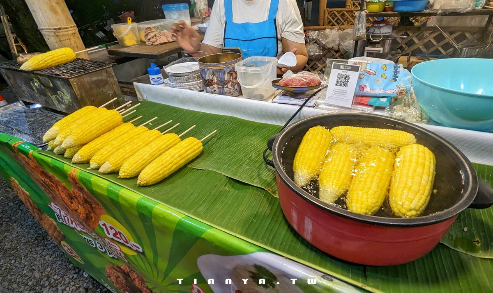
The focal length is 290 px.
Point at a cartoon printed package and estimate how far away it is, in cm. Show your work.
Location: (382, 78)
Opposite edges: (359, 73), (411, 84)
Size in the image = √((411 − 359)² + (84 − 73)²) = 53 px
Actual size ≈ 14.9 cm
Distance from the camera = focal length × actual size ÷ size in the image = 290 × 14.9 ÷ 53 = 81.5 cm
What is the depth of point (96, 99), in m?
1.066
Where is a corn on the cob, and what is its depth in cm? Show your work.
Location: (372, 137)
Opposite edges: (330, 132), (415, 140)
Size in the image = √((415 − 330)² + (140 − 132)²) = 85 px
Actual size ≈ 18.2 cm
Distance from the camera = focal length × actual size ÷ size in the image = 290 × 18.2 ÷ 85 = 62.1 cm
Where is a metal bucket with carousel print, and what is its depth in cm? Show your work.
Location: (220, 73)
Opposite edges: (212, 54), (231, 96)
Size in the image = √((231 − 212)² + (96 − 54)²) = 46 px
Actual size ≈ 15.9 cm
Distance from the camera = focal length × actual size ÷ size in the image = 290 × 15.9 ÷ 46 = 100.2 cm
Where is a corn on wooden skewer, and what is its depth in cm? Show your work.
Location: (170, 160)
Opposite edges: (137, 184), (215, 130)
Size in the image = √((215 − 137)² + (184 − 130)²) = 95 px
Actual size ≈ 24.9 cm
Distance from the camera = focal length × actual size ÷ size in the image = 290 × 24.9 ÷ 95 = 76.0 cm
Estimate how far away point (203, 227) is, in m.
0.588
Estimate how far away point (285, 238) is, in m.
0.571
